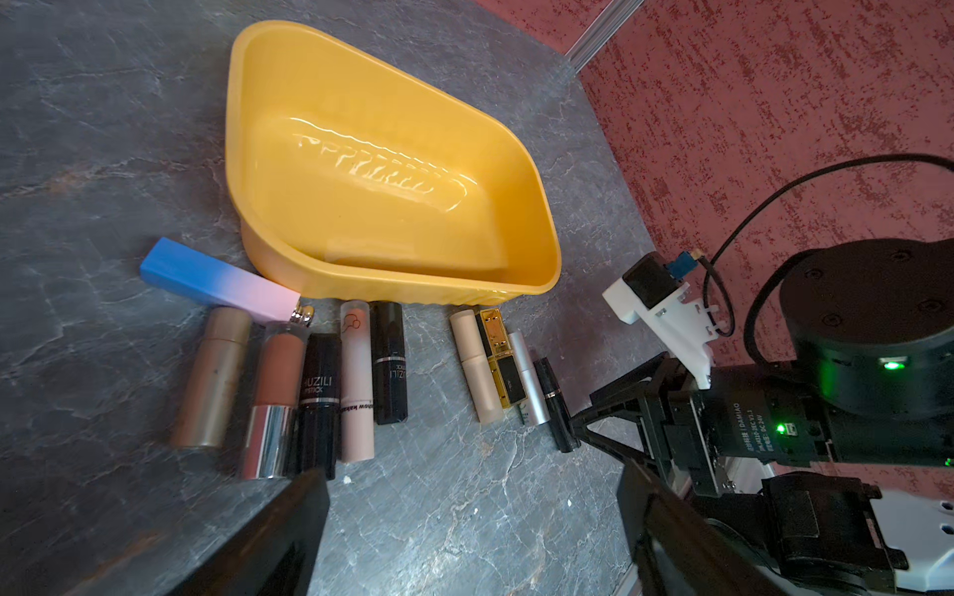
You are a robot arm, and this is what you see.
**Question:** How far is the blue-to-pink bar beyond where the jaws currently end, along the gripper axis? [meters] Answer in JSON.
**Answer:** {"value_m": 0.101}

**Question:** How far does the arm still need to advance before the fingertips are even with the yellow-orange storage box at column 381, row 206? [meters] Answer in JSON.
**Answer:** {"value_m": 0.218}

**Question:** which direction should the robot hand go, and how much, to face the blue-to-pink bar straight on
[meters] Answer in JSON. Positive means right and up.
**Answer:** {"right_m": -0.135, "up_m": 0.014}

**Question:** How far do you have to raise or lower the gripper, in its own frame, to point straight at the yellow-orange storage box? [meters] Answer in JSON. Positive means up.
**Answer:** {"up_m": 0.024}

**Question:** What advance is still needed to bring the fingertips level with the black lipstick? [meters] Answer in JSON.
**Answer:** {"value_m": 0.164}

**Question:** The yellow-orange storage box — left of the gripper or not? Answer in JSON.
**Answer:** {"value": true}

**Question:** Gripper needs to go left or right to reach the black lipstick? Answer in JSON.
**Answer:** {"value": "right"}

